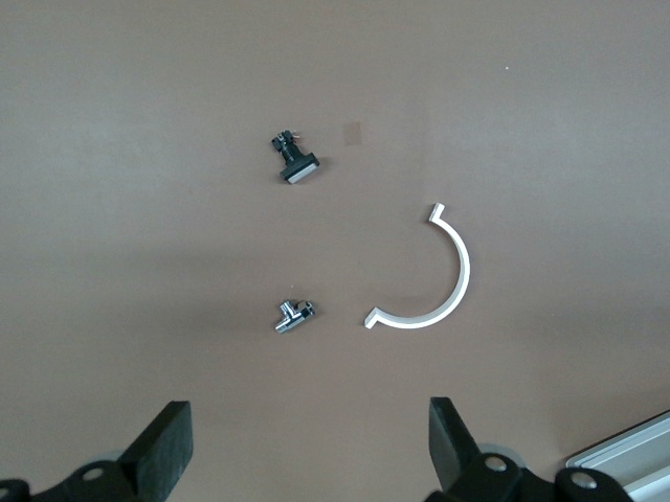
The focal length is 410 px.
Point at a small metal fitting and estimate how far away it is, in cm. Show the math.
Pixel: (293, 315)
Endpoints: (284, 301), (297, 323)
Size in pixels = √((297 − 284)² + (323 − 301)²) = 26 px
Actual size ≈ 3.6 cm
Distance = focal length × actual size / size in pixels = 410 × 3.6 / 26 = 56.8 cm
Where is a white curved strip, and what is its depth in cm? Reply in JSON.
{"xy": [459, 290], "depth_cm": 54.6}
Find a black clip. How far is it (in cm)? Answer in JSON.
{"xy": [295, 160], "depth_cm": 52.0}
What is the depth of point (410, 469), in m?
0.60
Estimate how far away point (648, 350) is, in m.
0.56
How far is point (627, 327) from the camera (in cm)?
55.9
